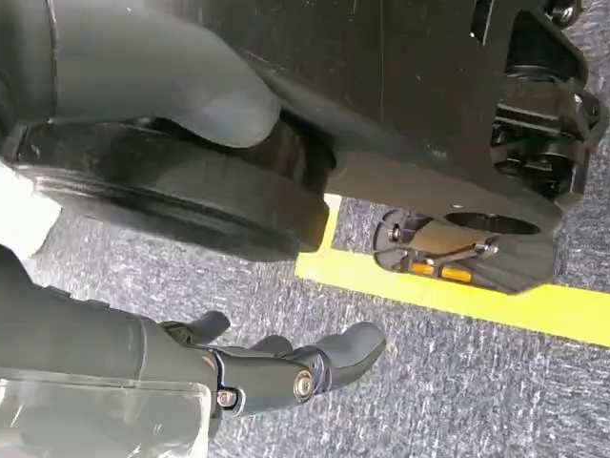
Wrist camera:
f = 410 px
**distance from camera to pixel (404, 110)? A rough figure will do. Say it as you would aloud.**
twelve centimetres

**How much distance separates the camera from pixel (246, 39)? A rough figure will do. Say it as you would aloud.**
nine centimetres

**From where this photo was taken, how far away is pixel (195, 178)? A rough figure will do. Say it as you would aloud.**
ten centimetres

**If I'm looking through this camera, how far away is pixel (20, 233)? A rough figure will do. Say it as you would aloud.**
seventy-nine centimetres

**How far does pixel (491, 327) lie from the point of view of this shot? A rough figure will do. Say it as you would aloud.**
forty-three centimetres

**How far off is pixel (401, 135) from whoever took this picture? A rough figure will do. Say it as you would aloud.**
twelve centimetres

**Depth of pixel (518, 347) from the viewer? A rough figure will do. Say it as you would aloud.**
forty-two centimetres

**Now find how far pixel (246, 39) is from pixel (401, 135). A rough figure will do. Say it as you would aloud.**
five centimetres

